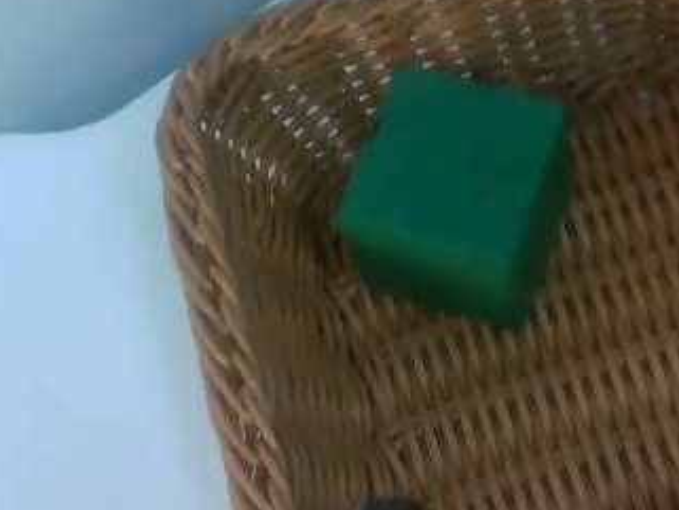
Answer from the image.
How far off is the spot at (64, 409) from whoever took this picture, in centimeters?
40.6 centimeters.
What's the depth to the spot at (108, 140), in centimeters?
44.4 centimeters.
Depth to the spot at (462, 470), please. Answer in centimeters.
35.9 centimeters.
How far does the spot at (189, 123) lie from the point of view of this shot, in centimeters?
35.8 centimeters.
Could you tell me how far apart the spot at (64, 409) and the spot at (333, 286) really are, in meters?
0.094 meters.
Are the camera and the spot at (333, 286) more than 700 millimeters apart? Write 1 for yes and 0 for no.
0
